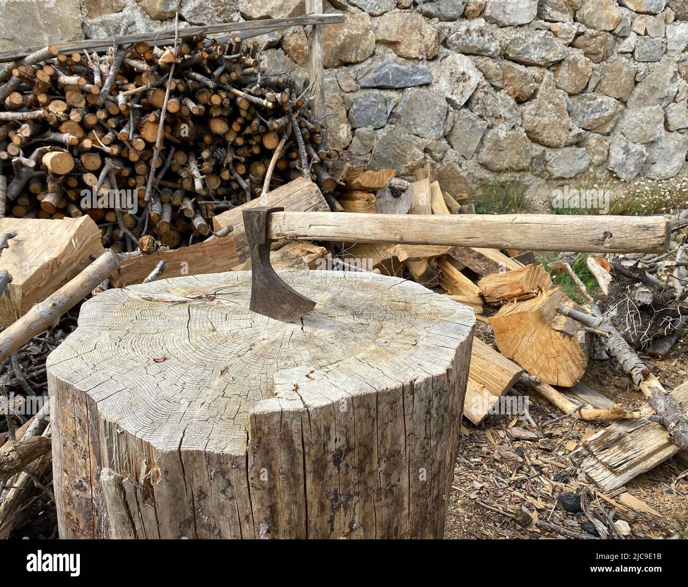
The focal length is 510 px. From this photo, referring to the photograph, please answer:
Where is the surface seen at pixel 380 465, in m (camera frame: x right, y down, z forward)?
(0.10, 0.46, 1.36)

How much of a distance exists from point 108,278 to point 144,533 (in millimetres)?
2067

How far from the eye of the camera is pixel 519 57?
5059 millimetres

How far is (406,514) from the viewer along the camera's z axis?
1.47 metres

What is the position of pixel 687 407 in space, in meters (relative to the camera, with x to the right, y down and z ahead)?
(1.86, 0.62, 2.74)

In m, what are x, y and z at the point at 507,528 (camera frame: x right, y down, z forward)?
(0.71, 1.02, 2.20)

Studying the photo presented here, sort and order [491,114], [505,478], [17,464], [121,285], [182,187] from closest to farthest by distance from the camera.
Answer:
[17,464] → [505,478] → [121,285] → [182,187] → [491,114]

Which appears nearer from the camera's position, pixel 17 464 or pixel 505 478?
pixel 17 464

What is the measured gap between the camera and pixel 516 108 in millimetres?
5215

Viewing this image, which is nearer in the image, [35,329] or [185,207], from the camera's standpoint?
[35,329]

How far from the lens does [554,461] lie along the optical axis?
261 centimetres

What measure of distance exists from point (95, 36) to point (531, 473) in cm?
422

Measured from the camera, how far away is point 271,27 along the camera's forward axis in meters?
3.87

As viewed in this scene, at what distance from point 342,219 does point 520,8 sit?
4.42 metres

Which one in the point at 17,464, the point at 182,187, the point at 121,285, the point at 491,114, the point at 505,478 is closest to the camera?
the point at 17,464

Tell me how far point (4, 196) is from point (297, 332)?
8.38 feet

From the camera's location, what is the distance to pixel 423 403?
138cm

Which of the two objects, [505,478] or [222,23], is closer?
[505,478]

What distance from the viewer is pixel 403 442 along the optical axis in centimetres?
138

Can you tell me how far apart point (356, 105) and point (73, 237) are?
9.77ft

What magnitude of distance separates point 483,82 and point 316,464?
4.76 m

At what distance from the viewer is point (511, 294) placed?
3.43m

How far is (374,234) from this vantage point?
67.3 inches
